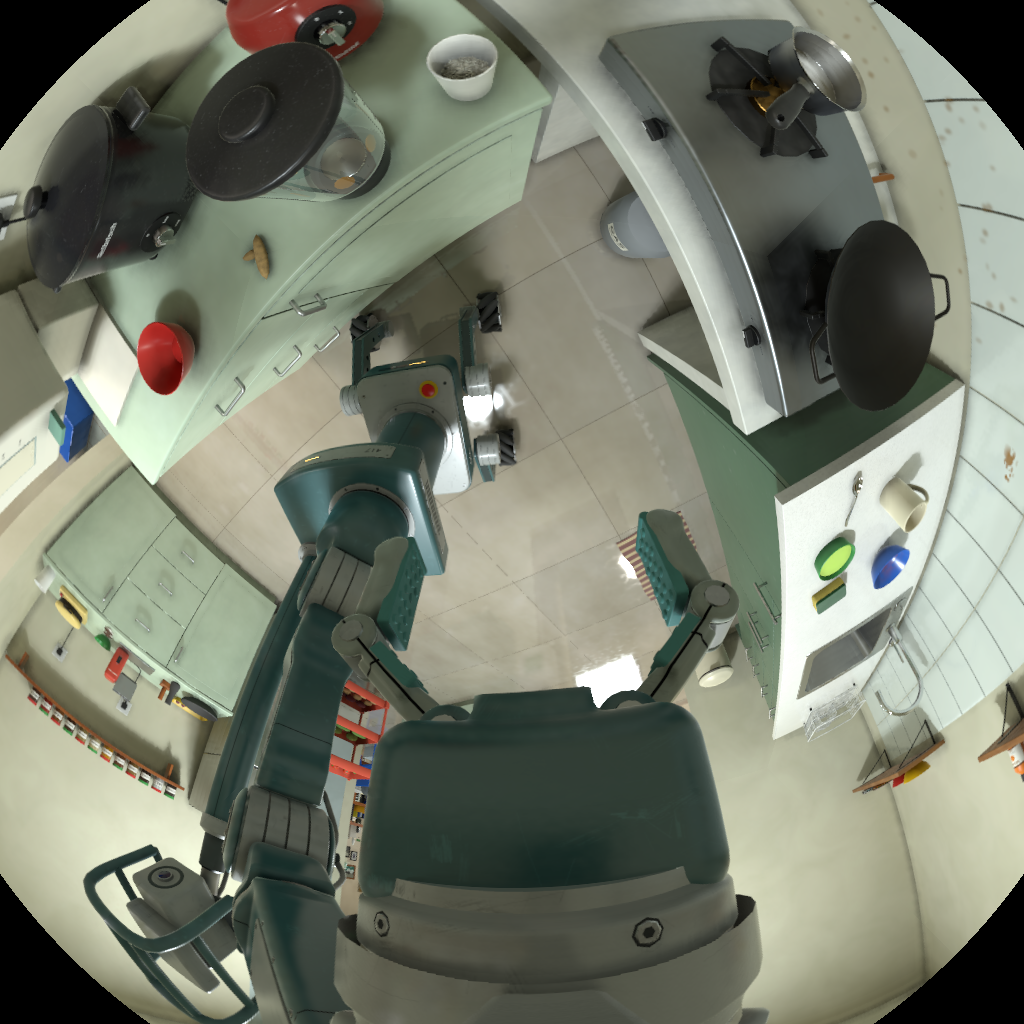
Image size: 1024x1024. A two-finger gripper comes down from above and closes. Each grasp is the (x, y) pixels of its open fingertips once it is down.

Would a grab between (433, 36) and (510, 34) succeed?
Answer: No

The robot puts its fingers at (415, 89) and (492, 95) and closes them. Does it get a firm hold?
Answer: No

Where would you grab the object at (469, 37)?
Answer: [[429, 89], [506, 75]]

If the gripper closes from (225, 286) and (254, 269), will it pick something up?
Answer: No

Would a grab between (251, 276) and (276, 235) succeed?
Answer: Yes

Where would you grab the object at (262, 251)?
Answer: [[253, 273], [272, 234]]

